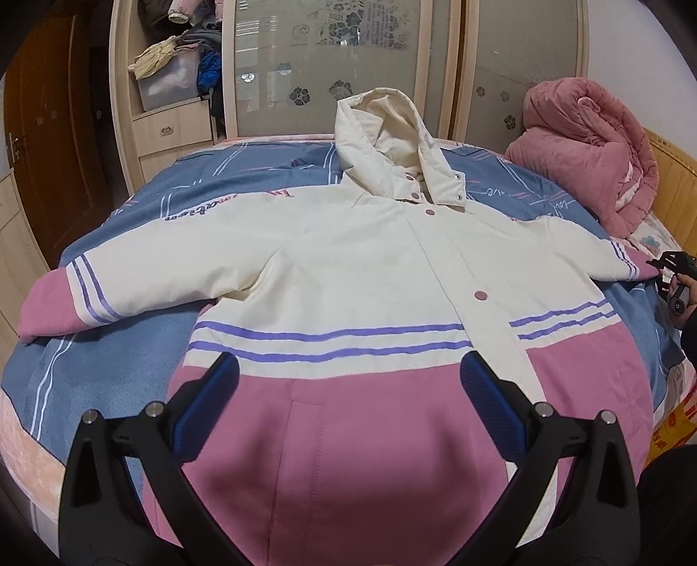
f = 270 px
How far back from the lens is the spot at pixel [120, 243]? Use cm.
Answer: The camera is 26.7 cm from the spot at pixel [120, 243].
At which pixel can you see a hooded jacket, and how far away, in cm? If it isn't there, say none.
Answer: [357, 277], 27.7 cm
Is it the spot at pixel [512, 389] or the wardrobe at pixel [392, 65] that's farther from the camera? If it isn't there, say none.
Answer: It would be the wardrobe at pixel [392, 65].
